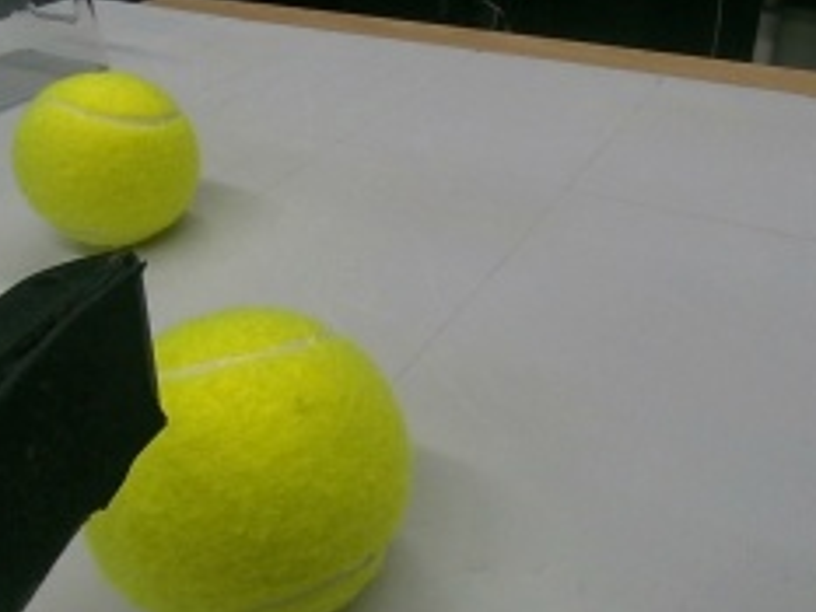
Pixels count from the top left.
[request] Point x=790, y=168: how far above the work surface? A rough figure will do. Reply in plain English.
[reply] Its height is 0 centimeters.
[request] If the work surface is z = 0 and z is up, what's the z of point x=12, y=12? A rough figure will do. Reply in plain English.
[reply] Its height is 5 centimeters.
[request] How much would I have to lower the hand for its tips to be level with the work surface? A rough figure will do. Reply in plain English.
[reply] I'd estimate 9 centimeters.
